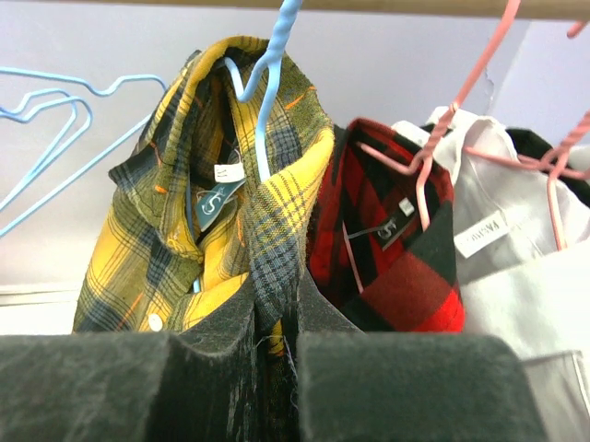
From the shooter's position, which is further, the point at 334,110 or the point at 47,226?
the point at 47,226

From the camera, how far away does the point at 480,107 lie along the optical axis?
448 millimetres

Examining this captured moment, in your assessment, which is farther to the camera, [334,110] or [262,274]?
[334,110]

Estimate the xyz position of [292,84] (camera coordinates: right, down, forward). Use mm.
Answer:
(-2, -56, 146)

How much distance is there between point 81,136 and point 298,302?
470 mm

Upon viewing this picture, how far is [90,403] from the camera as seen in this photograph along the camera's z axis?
30 millimetres

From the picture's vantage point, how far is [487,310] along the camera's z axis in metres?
0.19

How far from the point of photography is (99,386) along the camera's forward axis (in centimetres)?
3.1

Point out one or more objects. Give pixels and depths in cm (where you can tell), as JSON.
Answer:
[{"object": "yellow plaid shirt", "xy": [212, 212], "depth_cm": 18.2}, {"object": "wooden rod", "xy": [415, 7]}, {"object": "light-blue hanger", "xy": [270, 74]}, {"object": "pink hanger", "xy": [442, 120]}, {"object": "red-and-black plaid shirt", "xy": [406, 295], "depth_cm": 17.4}]

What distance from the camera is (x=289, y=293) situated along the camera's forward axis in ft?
0.34

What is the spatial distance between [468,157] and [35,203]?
572 mm

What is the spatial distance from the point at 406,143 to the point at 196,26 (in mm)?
281

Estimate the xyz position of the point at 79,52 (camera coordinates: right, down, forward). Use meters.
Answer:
(-0.234, -0.183, 0.386)

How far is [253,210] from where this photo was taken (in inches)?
4.25

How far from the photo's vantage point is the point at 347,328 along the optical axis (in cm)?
8.1

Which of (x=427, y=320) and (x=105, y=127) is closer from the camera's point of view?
(x=427, y=320)

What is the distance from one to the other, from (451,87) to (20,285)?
78.3cm

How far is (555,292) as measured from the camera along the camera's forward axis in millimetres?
168
